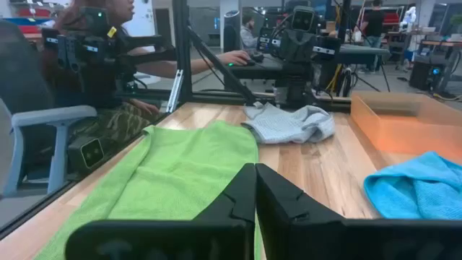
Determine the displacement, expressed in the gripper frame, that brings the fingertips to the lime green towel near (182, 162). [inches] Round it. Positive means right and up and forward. (-4, -6, 11)
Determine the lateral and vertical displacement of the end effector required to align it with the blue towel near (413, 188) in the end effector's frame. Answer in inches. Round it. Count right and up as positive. (10, -6)
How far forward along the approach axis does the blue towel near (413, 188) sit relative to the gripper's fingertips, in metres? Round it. 0.20
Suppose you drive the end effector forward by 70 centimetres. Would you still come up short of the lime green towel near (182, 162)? no
